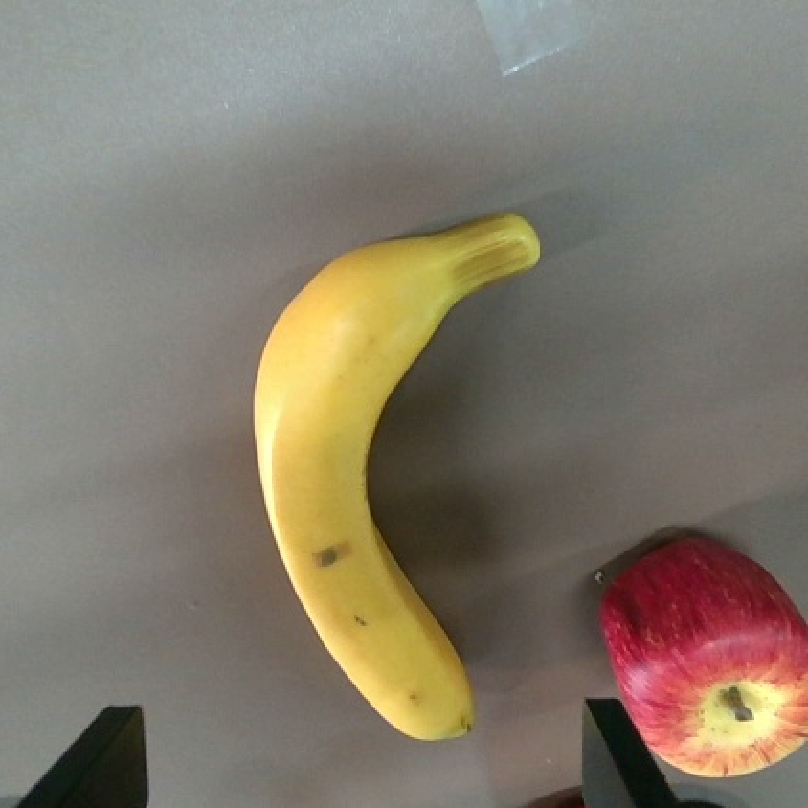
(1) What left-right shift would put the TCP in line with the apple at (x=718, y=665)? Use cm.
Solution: 9.2 centimetres right
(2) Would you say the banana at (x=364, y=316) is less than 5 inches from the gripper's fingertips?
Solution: Yes
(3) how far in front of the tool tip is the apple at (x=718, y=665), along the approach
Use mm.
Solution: 36 millimetres
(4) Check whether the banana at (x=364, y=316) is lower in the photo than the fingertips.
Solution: No
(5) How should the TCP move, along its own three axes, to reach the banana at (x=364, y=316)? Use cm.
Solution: 0.1 centimetres left / 8.9 centimetres up / 1.4 centimetres forward
